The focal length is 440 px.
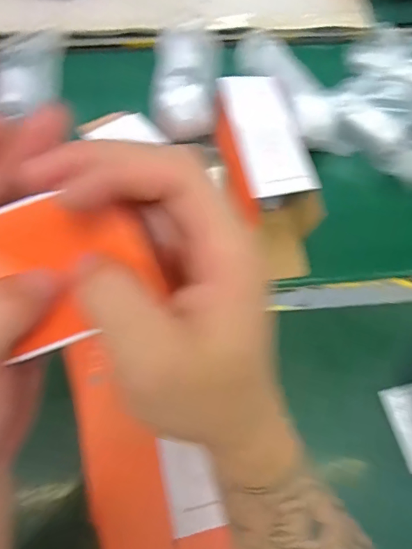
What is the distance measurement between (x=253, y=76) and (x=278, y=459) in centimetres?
45.3

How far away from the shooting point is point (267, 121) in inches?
18.76

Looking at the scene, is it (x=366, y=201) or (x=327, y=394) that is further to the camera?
(x=366, y=201)

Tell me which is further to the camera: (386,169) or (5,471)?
(386,169)

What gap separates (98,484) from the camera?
350 millimetres

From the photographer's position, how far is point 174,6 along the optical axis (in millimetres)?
726

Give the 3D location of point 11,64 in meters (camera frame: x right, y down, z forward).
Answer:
(-0.234, -0.253, 0.530)

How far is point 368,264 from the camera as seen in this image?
0.499 meters

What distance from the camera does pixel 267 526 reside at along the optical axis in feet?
0.668

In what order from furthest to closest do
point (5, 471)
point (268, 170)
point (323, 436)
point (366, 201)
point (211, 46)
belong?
point (211, 46), point (366, 201), point (268, 170), point (323, 436), point (5, 471)

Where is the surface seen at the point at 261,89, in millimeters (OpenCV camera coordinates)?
(65, -215, 499)

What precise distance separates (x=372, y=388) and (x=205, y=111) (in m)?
0.352

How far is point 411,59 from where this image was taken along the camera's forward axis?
0.534 meters

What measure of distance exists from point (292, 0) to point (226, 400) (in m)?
0.773

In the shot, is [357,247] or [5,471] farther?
[357,247]

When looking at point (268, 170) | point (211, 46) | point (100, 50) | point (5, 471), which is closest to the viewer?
point (5, 471)

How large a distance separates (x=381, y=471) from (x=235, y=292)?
12.03 inches

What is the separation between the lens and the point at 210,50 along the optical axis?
21.15 inches

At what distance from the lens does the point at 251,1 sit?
72.5 centimetres

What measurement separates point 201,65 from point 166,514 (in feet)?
1.557

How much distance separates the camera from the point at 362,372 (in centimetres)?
40.2

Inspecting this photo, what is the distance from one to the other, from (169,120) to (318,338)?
29.1cm

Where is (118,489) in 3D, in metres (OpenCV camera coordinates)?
(-0.068, 0.169, 0.348)
